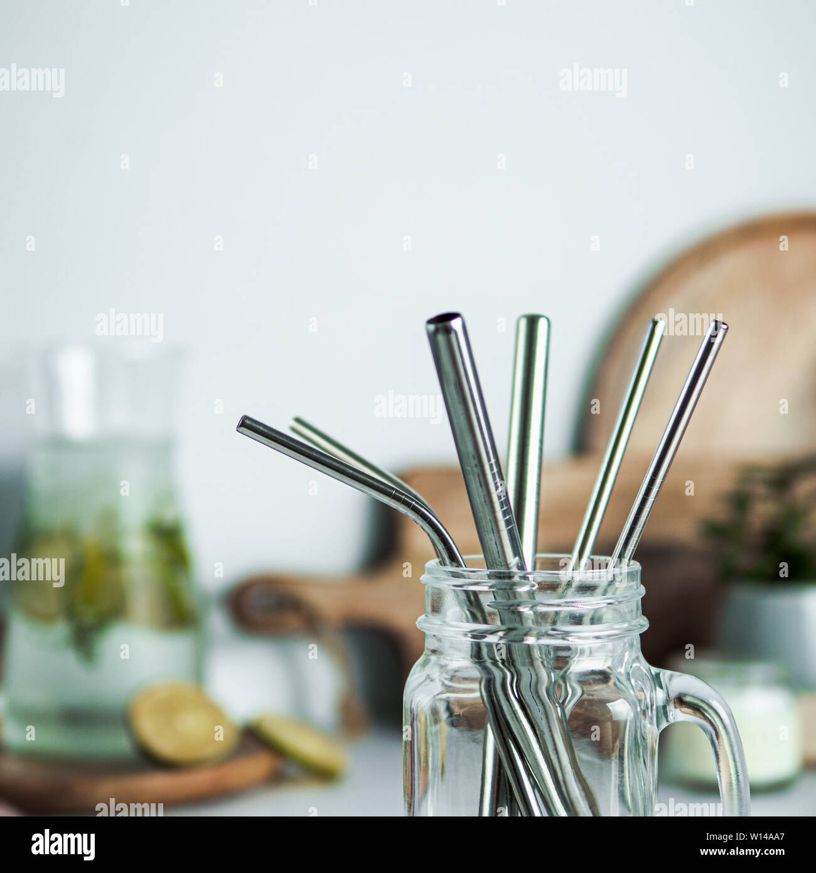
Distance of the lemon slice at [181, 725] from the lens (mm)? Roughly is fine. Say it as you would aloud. seven hundred seventy millimetres
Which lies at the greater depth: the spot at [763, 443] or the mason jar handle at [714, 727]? the spot at [763, 443]
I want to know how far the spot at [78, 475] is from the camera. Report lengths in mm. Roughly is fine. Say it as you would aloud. eight hundred nineteen millimetres
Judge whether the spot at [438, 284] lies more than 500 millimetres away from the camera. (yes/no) yes
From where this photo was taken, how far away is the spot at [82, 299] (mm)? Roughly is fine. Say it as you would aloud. nine hundred twelve millimetres
